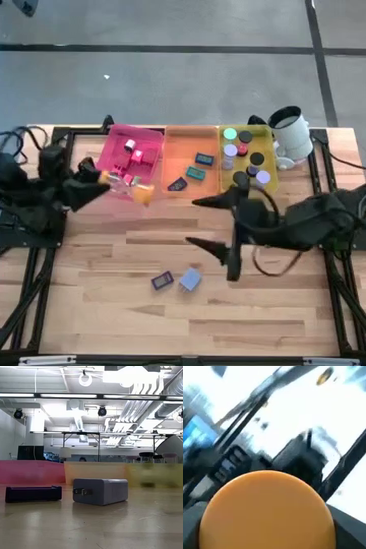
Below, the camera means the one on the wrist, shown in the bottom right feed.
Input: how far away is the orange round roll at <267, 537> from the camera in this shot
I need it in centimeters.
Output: 8.2 centimeters
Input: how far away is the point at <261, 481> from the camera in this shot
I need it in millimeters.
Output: 87 millimeters
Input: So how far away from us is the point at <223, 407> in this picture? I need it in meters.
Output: 4.353 meters
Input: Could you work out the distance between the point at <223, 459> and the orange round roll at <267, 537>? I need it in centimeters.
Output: 24.2 centimeters
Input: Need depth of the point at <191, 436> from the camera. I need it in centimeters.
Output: 297.8 centimeters
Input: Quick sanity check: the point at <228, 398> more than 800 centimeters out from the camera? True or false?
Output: false
